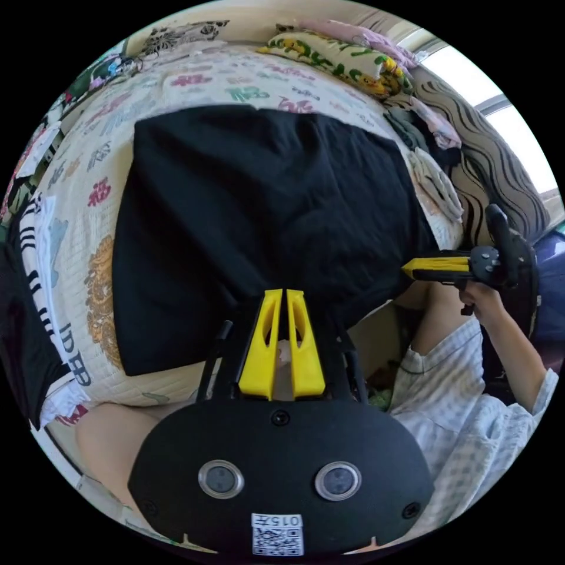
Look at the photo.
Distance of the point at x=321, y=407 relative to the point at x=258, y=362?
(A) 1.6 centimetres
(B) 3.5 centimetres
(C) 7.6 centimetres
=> B
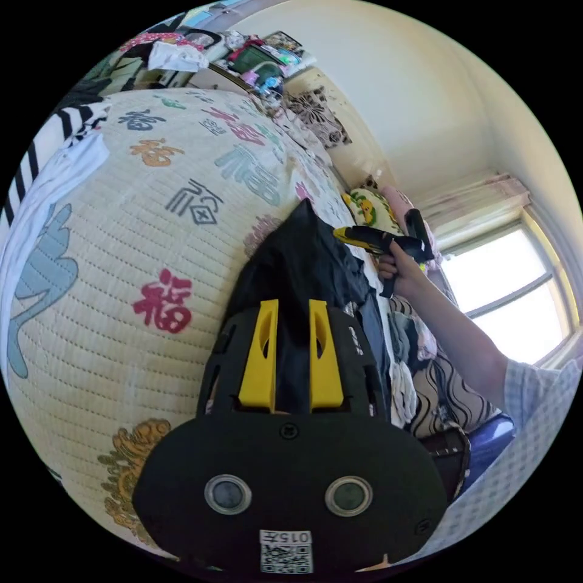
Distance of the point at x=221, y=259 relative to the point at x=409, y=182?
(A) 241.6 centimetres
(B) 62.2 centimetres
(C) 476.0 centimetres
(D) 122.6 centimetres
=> A
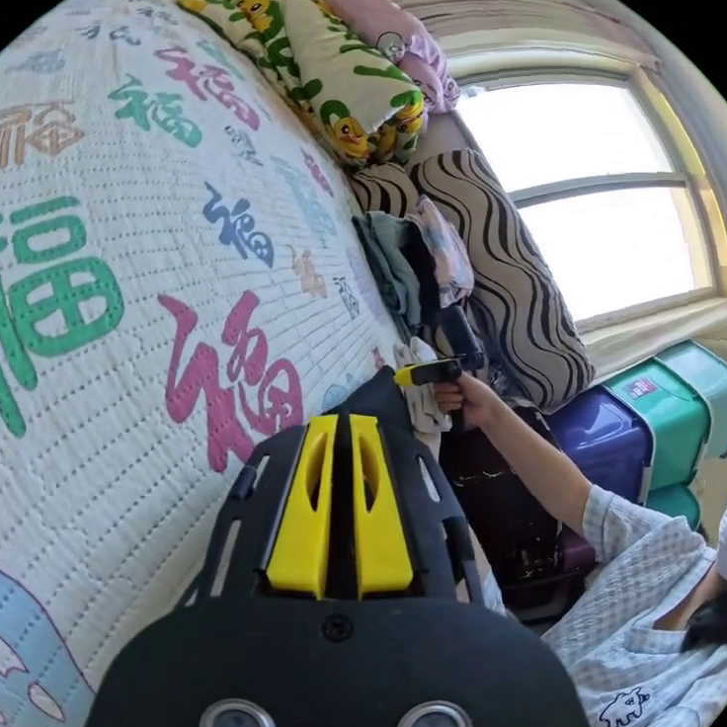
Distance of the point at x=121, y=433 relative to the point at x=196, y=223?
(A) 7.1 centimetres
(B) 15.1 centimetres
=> B
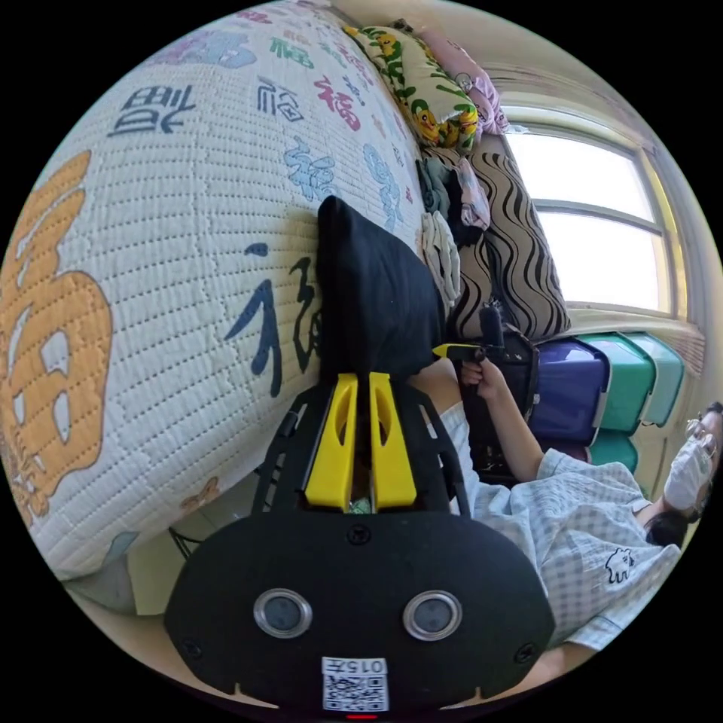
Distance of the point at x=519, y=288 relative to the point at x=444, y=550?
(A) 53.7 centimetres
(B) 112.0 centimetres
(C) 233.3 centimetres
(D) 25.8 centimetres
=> B
